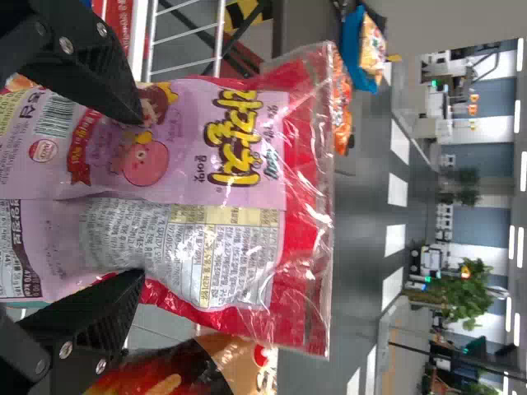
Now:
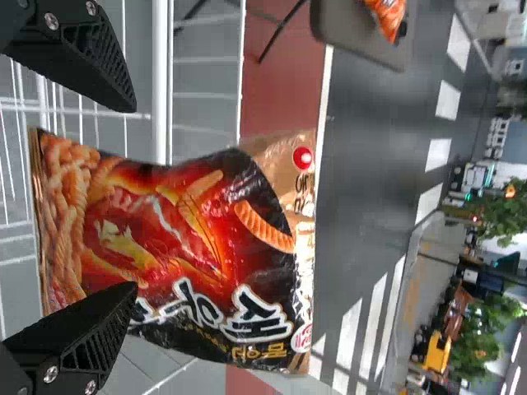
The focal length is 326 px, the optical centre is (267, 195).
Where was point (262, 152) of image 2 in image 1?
[217, 354]
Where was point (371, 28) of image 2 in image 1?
hidden
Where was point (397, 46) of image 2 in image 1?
[347, 156]
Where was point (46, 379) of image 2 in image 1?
on the gripper
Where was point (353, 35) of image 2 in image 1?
hidden
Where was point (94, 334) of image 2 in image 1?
on the gripper
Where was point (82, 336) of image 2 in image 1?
on the gripper
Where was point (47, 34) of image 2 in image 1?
on the gripper
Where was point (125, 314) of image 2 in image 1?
on the gripper
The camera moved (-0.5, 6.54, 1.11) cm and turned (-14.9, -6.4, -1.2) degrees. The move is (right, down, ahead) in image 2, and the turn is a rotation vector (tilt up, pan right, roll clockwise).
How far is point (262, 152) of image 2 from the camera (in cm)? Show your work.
Match in image 1: (217, 354)
Lens distortion: small
Corrected for the turn = (217, 354) rotated by (14.9, 6.4, 1.2) degrees = (254, 257)
Parallax in y = 257 − 152 = 105 px
Pixels from centre = 257 − 195 = 62 px
Depth = (focal length × move down − pixels from centre × move ahead) ÷ parallax = (326 × 6.54 − 62 × 1.11) ÷ 105 = (2132.04 − 68.82) ÷ 105 = 2063.22 ÷ 105 = 19.6 cm
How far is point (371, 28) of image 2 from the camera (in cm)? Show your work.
Match in image 1: hidden, so can't triangulate
Depth ≈ 98.1 cm
